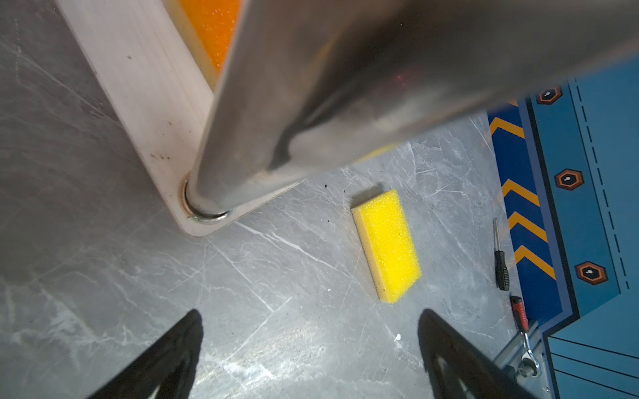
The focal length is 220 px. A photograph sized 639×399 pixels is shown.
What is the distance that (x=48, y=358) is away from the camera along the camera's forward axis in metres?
0.13

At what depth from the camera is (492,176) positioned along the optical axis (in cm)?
55.3

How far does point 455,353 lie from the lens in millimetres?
74

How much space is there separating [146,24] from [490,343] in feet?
2.07

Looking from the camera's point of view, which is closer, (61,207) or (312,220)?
(61,207)

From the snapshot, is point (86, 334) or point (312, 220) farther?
point (312, 220)

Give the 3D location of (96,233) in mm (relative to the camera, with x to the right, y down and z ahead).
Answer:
(-145, 24, 150)

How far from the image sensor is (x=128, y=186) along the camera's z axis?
16.3 cm

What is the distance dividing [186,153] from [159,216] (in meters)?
0.07

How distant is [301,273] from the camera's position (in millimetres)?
230

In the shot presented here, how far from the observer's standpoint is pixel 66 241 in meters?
0.14

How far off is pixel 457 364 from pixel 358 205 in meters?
0.21

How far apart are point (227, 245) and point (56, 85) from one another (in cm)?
15.3

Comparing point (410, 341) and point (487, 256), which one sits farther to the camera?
point (487, 256)

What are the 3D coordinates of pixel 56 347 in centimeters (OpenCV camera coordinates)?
(-15.3, 8.5, 13.3)

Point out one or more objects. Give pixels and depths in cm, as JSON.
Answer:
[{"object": "floor", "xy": [242, 294], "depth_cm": 19.5}, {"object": "loose sponge", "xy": [387, 245], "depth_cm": 28.0}]

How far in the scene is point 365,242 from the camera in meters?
0.28

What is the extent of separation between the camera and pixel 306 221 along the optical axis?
0.24 meters
